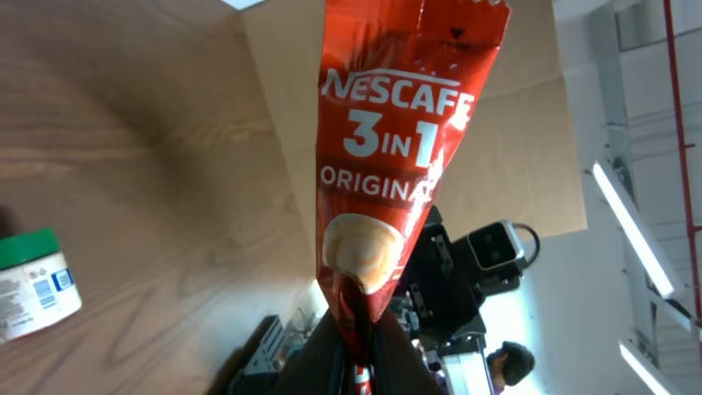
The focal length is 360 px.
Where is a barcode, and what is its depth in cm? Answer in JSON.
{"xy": [42, 286], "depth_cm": 30.2}
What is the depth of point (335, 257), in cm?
7.9
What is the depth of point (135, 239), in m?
0.487
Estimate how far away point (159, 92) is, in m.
0.600
